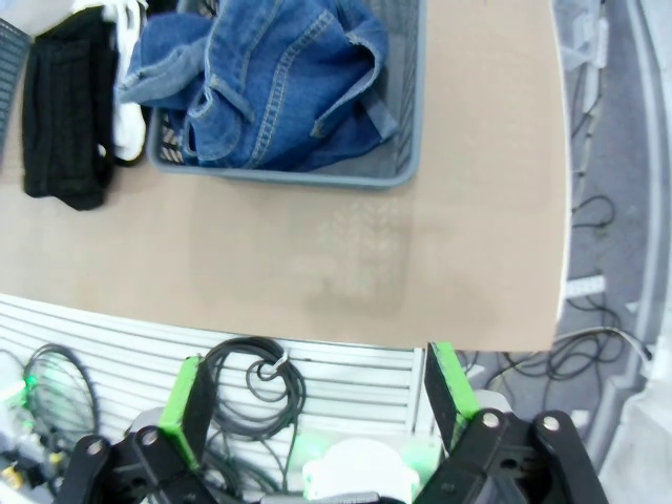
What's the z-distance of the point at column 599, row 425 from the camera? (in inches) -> Around 48.7 in.
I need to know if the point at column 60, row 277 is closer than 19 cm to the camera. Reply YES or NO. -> NO
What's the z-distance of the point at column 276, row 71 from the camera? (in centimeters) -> About 30.5 cm.
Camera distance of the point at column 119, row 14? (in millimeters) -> About 337 mm.
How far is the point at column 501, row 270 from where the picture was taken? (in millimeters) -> Roughly 389 mm.
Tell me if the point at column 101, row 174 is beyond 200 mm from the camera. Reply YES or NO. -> YES
